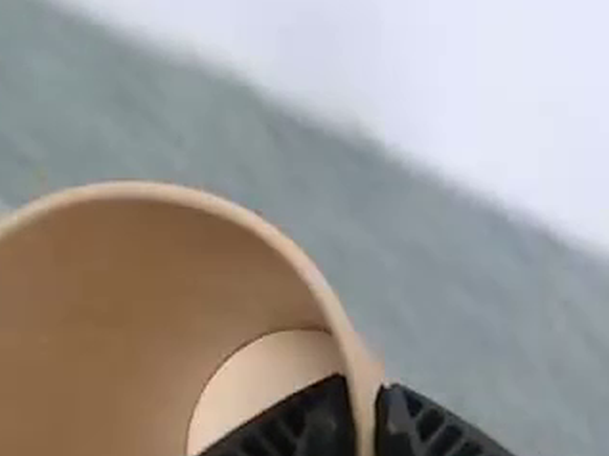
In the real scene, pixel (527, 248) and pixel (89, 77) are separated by 243 millimeters, point to point.
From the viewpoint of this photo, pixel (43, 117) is 383 millimeters away.
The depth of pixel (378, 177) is 454 millimeters.
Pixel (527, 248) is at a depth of 474 millimeters.
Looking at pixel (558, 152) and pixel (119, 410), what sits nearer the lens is pixel (119, 410).
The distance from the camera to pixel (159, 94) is 422 millimeters.
